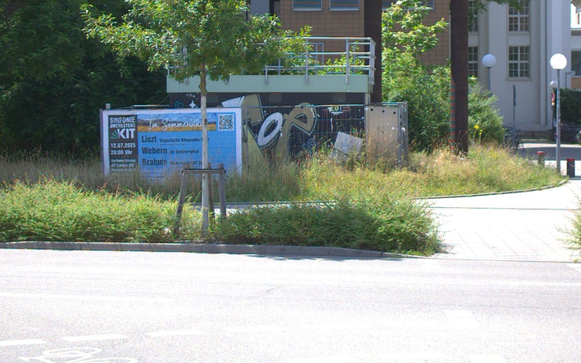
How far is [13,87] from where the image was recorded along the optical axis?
128ft

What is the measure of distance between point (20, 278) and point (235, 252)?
14.7 feet

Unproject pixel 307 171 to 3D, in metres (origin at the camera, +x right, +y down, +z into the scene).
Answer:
(0.38, -0.21, 29.12)

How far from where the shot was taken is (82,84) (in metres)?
39.2

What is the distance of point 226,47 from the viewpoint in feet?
66.0

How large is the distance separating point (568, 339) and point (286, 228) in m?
9.15

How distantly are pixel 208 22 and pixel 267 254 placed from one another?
12.1ft

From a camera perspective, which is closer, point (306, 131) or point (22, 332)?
point (22, 332)

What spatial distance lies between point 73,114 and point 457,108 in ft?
38.0

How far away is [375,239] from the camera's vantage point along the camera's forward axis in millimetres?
19723

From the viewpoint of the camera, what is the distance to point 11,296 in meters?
14.3

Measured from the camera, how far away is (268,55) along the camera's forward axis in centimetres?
2093

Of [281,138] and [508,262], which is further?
[281,138]

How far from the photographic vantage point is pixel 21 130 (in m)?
40.6

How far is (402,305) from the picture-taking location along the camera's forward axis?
545 inches

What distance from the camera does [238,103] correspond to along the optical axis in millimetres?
31371

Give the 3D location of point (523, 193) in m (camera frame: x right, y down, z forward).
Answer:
(5.15, 0.28, 29.65)

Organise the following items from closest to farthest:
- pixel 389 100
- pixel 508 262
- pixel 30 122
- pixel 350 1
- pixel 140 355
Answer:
pixel 140 355, pixel 508 262, pixel 389 100, pixel 30 122, pixel 350 1

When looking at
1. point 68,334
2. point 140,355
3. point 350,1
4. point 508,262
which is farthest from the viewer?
point 350,1

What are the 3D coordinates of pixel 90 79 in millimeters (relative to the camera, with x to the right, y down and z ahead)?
(-6031, -3044, 40199)

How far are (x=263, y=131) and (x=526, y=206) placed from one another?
7.32 m

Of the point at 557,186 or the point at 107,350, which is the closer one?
the point at 107,350

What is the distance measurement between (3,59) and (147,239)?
13.1 metres
